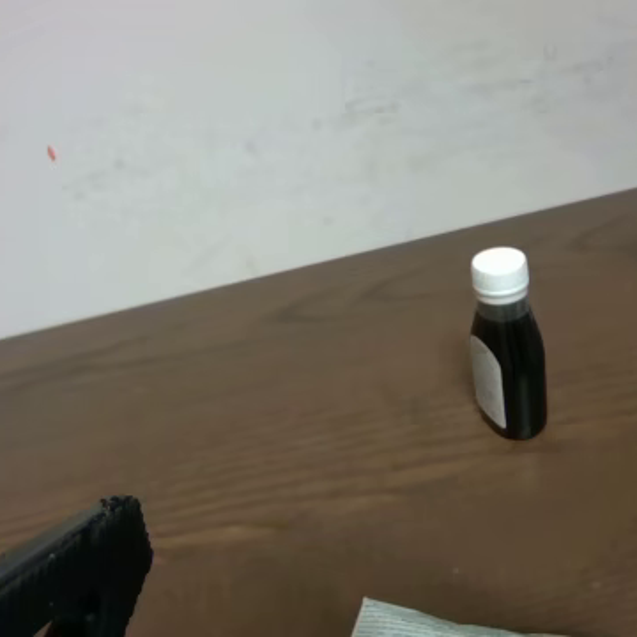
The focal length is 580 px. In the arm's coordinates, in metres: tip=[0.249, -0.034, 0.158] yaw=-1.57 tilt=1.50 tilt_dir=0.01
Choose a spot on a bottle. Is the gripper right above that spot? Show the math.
Bottle: pixel (505, 344)
Where the gripper would land: below the image
Error right in the image ~ 0.040 m
Error up in the image ~ 0.199 m
Image right, in the arm's axes = (cos(yaw), sin(yaw)) = (cos(-1.57), sin(-1.57)) = (0.001, -1.000)
Image up, in the arm's axes = (-sin(yaw), cos(yaw)) = (1.000, 0.001)
Move = error right * image right + error up * image up = 0.040 * (0.001, -1.000) + 0.199 * (1.000, 0.001) = (0.199, -0.040) m
New position = tip + move = (0.249, -0.034) + (0.199, -0.040) = (0.448, -0.074) m
Distance to move = sqrt(0.199**2 + (-0.040)**2) = 0.203 m
Lined up (within 0.02 m)? 0.203 >= 0.02, so no
